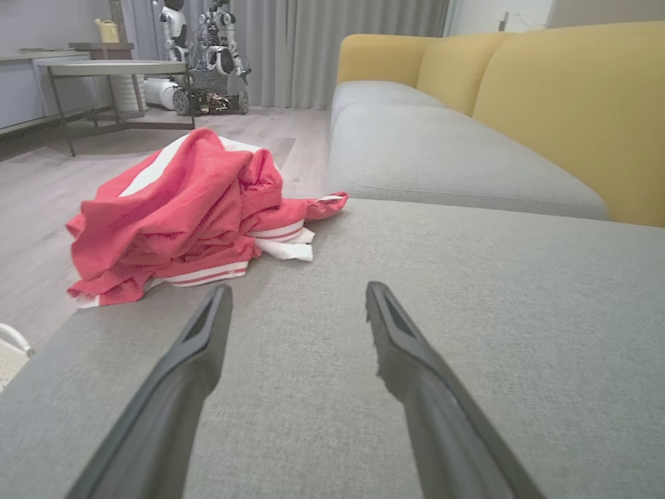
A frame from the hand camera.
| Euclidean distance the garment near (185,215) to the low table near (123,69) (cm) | 199.4 |
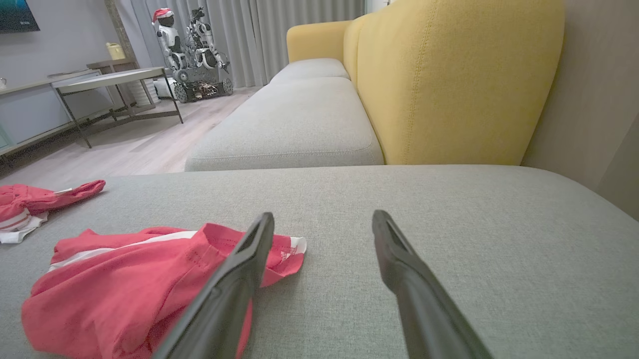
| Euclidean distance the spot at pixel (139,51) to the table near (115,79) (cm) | 200.7 |
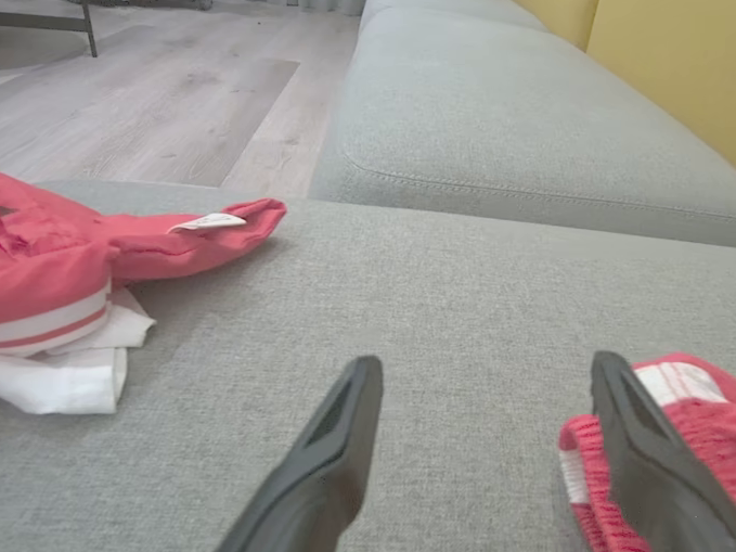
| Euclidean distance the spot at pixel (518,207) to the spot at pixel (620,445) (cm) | 49.2 |
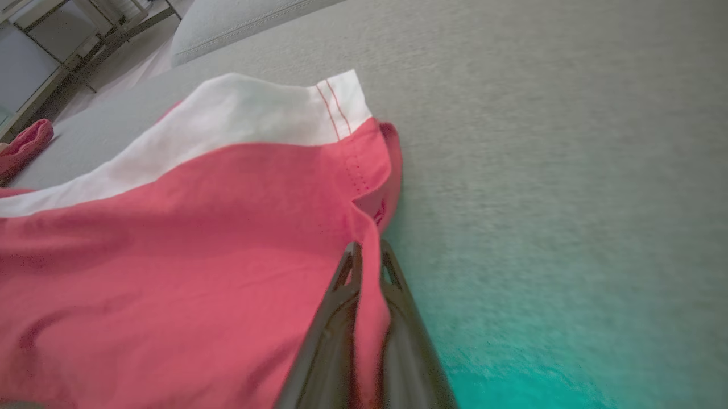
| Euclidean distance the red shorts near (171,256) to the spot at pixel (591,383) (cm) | 16.3 |
